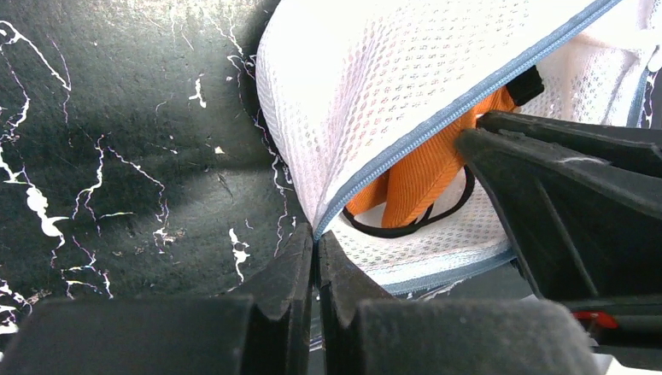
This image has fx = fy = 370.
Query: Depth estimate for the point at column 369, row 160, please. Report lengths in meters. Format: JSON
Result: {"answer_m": 0.123}
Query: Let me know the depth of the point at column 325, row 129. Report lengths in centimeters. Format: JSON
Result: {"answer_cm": 15.2}
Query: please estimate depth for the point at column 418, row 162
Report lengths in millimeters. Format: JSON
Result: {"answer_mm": 186}
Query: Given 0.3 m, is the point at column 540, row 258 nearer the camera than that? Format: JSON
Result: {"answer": true}
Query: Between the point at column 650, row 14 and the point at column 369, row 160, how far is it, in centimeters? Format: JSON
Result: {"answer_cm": 16.0}
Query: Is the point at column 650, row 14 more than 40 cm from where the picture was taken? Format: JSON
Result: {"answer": false}
